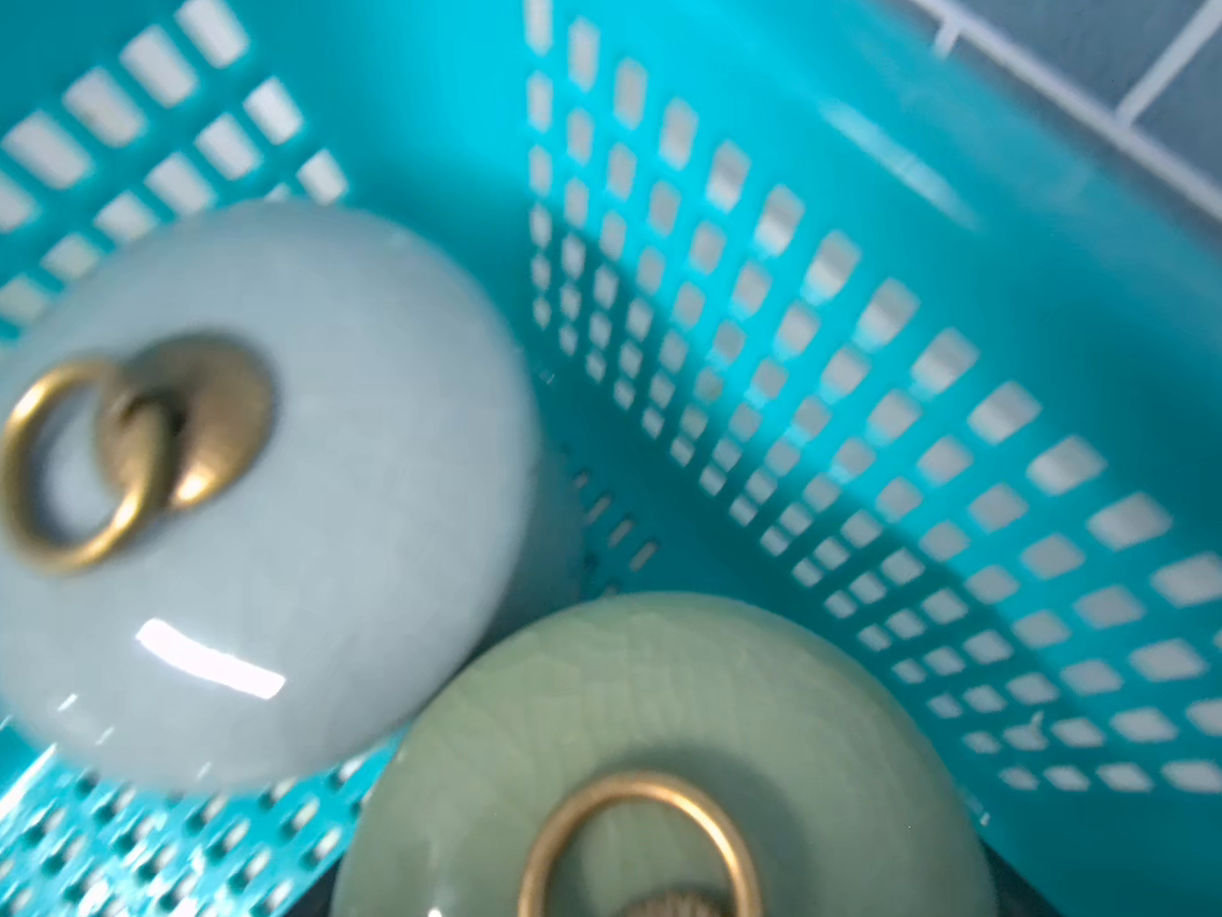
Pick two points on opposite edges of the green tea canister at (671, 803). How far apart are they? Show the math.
True size: about 7.0 cm
Edges: (370, 803), (963, 803)
Size in pixels = 963 - 370 = 593 px
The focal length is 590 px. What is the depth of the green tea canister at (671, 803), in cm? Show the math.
Depth = focal length * true size / size in pixels = 590 * 7.0 / 593 = 7.0 cm
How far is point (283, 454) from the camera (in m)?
0.074
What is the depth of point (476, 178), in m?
0.128
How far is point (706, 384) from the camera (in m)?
0.130
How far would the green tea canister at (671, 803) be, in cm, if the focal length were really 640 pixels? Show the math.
Depth = focal length * true size / size in pixels = 640 * 7.0 / 593 = 7.6 cm
